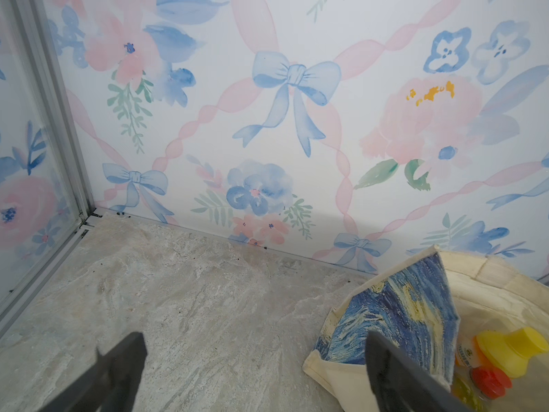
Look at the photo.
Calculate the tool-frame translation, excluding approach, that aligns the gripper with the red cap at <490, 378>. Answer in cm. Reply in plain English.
To line the gripper up with the red cap at <490, 378> in its own frame, it should move 28.5 cm right and 20.8 cm down.
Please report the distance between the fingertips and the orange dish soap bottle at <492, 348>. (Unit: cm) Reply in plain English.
The orange dish soap bottle at <492, 348> is located 40.5 cm from the end effector's fingertips.
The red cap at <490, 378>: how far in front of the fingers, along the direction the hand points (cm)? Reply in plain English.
Along the tool axis, the red cap at <490, 378> sits beyond the tool tip by 10.0 cm.
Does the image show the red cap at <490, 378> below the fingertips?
Yes.
